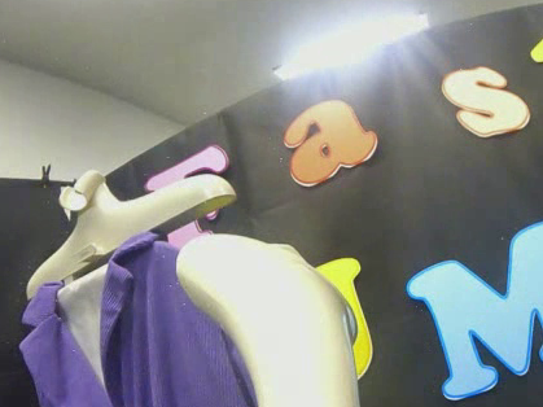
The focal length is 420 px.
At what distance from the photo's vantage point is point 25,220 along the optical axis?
125.7 cm

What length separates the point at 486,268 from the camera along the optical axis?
0.75m

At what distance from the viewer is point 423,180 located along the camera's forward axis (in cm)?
89.5

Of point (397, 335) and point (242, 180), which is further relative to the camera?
point (242, 180)

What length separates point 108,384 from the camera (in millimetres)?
390

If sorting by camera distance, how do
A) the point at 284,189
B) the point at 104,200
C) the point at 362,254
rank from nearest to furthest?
the point at 104,200, the point at 362,254, the point at 284,189

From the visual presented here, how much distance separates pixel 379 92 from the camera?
104.9 centimetres

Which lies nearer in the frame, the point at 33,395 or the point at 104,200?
the point at 104,200

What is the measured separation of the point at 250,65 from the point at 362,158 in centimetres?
248.9

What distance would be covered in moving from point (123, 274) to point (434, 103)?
841 mm

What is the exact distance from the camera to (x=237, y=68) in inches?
125.48

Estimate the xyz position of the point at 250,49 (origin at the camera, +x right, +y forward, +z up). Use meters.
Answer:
(-0.176, 3.002, 1.333)

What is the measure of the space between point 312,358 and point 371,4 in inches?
123.77

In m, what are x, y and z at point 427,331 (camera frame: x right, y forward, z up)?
(0.309, 0.765, -0.282)

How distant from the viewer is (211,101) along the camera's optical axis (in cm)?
354.7

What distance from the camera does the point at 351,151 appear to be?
1025mm

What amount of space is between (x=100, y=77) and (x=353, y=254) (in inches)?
104.57

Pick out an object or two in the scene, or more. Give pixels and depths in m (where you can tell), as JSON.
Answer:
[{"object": "pale hanger", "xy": [118, 223]}, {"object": "shirt", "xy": [157, 399], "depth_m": 0.358}]
